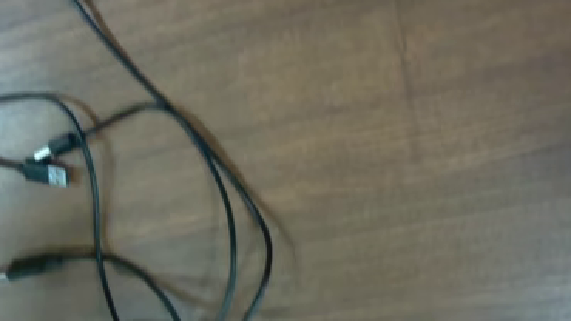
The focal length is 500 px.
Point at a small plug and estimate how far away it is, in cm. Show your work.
Position in the image: (50, 175)
Edge pixels: (20, 168), (67, 177)
Size in the image = √((67 − 20)² + (177 − 168)²) = 48 px
Actual size ≈ 3.3 cm
Distance from the camera = focal length × actual size / size in the image = 500 × 3.3 / 48 = 34.4 cm
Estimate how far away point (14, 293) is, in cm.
34.0
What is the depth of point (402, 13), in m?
0.280
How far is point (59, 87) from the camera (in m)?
0.317
